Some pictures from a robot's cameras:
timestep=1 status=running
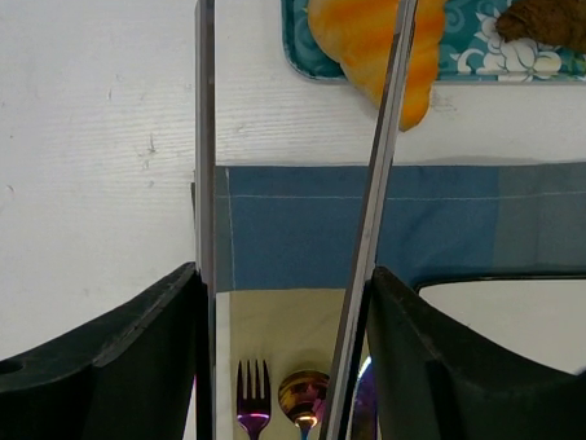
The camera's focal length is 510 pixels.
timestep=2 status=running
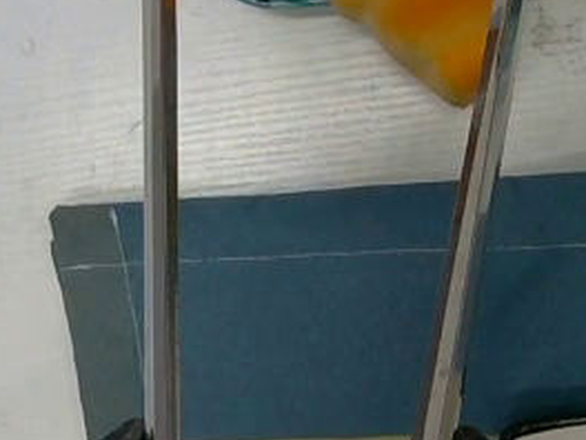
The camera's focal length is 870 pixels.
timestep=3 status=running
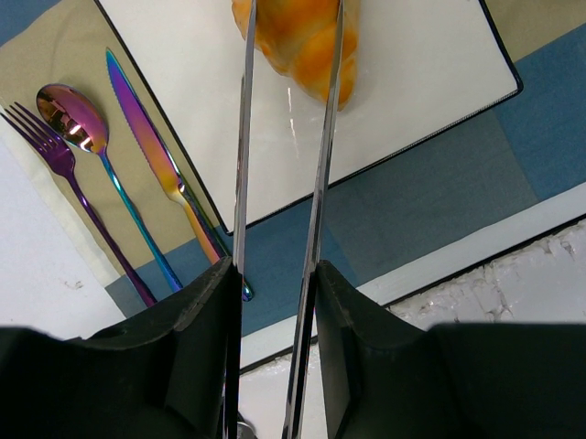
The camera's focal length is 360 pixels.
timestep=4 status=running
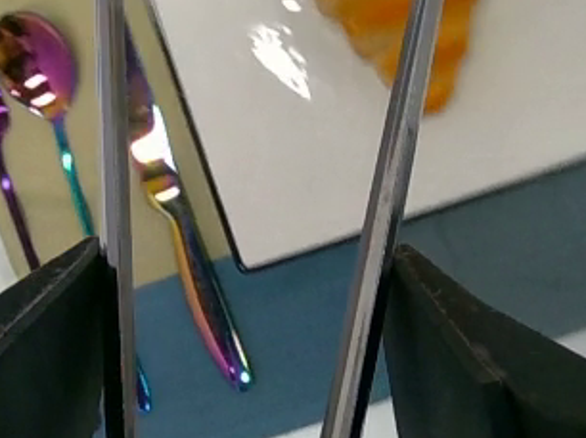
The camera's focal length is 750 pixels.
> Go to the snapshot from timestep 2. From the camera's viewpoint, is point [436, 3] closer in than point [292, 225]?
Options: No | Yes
Yes
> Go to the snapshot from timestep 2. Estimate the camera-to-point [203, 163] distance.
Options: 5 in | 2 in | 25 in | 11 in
11 in
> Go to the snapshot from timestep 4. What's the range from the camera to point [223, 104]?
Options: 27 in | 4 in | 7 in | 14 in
14 in
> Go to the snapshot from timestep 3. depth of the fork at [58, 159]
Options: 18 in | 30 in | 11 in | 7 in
11 in
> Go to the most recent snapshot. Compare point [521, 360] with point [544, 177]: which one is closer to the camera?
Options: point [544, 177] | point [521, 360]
point [521, 360]
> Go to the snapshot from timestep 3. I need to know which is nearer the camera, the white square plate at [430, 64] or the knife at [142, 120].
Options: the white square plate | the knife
the white square plate
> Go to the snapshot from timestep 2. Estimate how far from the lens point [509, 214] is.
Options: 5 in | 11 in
11 in
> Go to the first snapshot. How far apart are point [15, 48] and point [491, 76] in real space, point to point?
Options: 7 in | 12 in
12 in
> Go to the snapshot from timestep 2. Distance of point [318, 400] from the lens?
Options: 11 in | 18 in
11 in
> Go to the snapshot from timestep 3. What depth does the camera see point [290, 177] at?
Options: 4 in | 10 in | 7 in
10 in
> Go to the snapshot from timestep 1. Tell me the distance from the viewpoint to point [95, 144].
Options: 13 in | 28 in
13 in
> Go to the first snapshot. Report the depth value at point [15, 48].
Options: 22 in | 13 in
13 in
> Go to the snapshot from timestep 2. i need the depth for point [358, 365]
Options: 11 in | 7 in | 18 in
11 in
